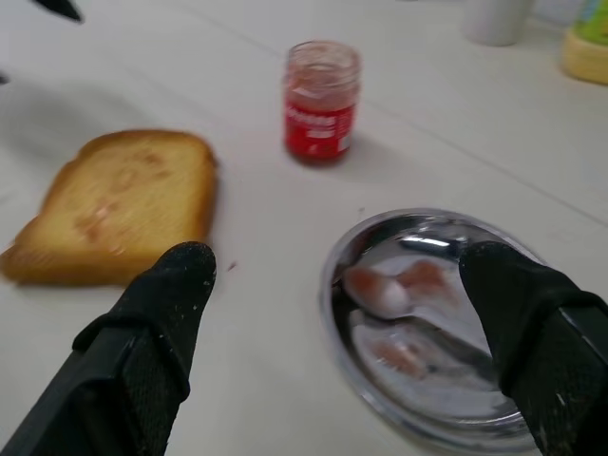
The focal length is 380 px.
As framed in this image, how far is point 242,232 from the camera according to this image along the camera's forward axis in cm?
25.9

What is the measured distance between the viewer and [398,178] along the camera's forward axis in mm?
306

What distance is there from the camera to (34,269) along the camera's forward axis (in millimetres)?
220

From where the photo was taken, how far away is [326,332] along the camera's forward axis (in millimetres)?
211

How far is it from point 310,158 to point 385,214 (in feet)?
0.28

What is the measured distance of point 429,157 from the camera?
0.33m

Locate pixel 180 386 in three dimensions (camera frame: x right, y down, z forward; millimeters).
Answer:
(-24, 32, 75)

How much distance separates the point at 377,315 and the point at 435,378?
4.5cm

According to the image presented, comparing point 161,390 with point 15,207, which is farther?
point 15,207

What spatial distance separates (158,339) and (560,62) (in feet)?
1.78

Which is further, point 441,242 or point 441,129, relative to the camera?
point 441,129

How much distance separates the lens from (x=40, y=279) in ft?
0.73

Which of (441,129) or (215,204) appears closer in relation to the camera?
(215,204)

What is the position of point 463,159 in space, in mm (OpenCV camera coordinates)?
(144, -60, 327)

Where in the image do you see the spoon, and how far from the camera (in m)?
[381,291], 0.229 m

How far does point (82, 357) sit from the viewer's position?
0.199ft

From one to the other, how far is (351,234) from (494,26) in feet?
1.33

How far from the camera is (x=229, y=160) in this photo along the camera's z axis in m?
0.31
